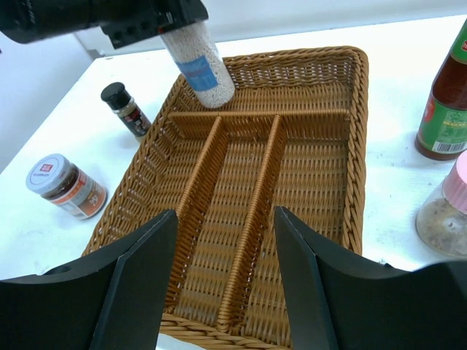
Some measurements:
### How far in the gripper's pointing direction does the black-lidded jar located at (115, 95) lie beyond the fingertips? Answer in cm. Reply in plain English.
Along where the gripper points, the separation between its tips and the black-lidded jar located at (115, 95) is 29.2 centimeters.

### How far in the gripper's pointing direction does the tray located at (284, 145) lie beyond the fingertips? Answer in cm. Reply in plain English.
Along where the gripper points, the separation between its tips and the tray is 20.5 centimeters.

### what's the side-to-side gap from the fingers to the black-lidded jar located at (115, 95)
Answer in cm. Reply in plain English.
The left-right offset of the black-lidded jar located at (115, 95) with respect to the end effector is 17.3 centimeters to the left.

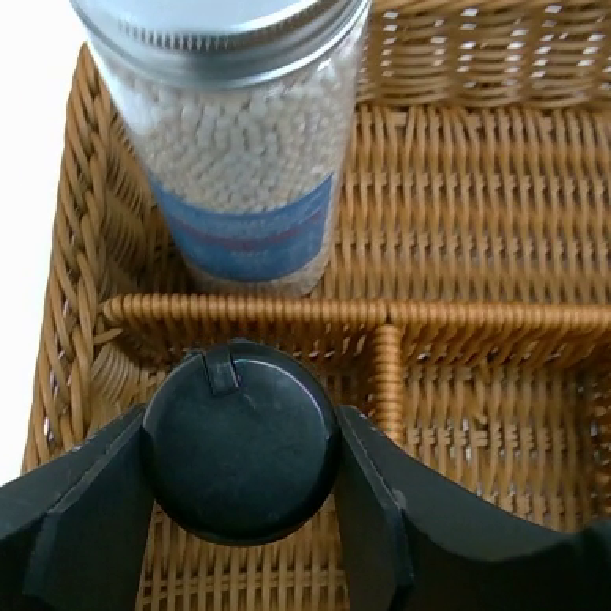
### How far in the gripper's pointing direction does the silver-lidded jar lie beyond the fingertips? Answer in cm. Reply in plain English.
Along where the gripper points, the separation between its tips and the silver-lidded jar is 2.4 centimeters.

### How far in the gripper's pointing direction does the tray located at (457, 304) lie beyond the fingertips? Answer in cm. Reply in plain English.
Along where the gripper points, the separation between its tips and the tray is 4.5 centimeters.

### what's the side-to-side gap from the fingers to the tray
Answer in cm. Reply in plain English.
The left-right offset of the tray with respect to the end effector is 6.3 centimeters to the right.

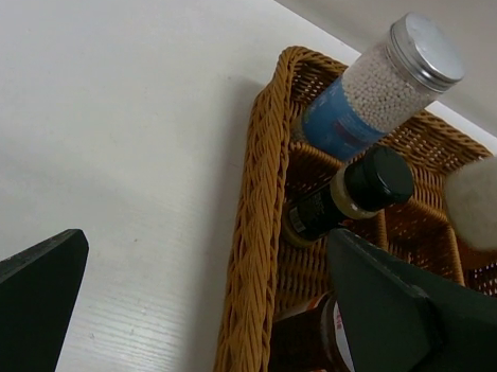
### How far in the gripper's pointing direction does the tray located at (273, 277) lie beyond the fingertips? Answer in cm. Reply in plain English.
Along where the gripper points, the separation between its tips and the tray is 3.8 centimeters.

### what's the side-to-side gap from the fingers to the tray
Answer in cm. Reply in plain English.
The left-right offset of the tray with respect to the end effector is 3.9 centimeters to the right.

